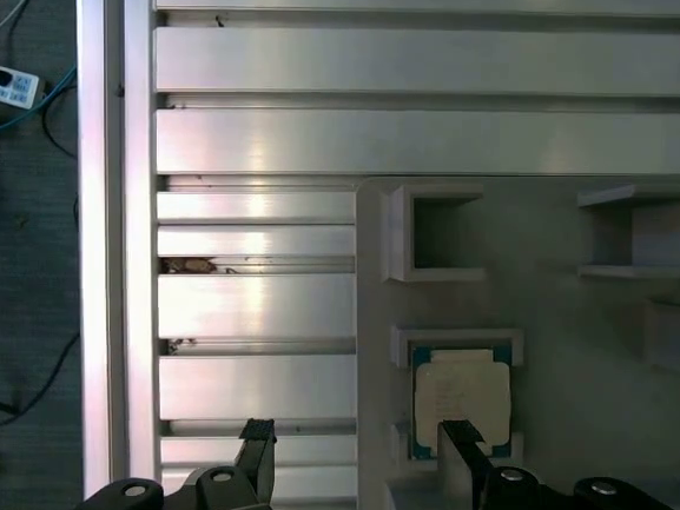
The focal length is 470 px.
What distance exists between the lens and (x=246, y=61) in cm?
22.4

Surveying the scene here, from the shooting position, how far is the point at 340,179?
0.228 metres

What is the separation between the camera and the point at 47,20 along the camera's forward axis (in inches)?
40.10

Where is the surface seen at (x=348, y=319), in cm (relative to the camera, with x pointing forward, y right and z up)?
(22.7, 0.4, -3.2)

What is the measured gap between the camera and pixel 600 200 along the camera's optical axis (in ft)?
0.686

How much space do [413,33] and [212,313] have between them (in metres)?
0.168

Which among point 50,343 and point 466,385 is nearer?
point 466,385

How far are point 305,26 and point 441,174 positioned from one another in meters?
0.098

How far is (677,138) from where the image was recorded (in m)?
0.235

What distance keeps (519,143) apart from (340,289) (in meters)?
0.114

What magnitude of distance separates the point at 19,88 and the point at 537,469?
120.2 cm

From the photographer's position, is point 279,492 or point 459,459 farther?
point 279,492

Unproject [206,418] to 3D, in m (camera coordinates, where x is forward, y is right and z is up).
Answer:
(0.225, -0.065, -0.080)

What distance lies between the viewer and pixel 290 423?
0.750 feet

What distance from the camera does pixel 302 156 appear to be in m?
0.225

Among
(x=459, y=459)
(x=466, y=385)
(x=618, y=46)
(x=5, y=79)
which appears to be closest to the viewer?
(x=459, y=459)

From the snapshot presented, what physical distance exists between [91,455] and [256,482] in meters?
0.159

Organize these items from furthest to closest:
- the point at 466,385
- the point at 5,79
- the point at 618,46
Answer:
the point at 5,79, the point at 618,46, the point at 466,385

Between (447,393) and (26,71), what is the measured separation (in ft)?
3.923

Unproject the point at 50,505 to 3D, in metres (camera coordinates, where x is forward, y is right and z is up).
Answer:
(1.040, -0.665, -0.576)

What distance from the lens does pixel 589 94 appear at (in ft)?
0.763

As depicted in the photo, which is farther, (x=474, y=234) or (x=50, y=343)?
(x=50, y=343)

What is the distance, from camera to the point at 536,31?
0.232 meters
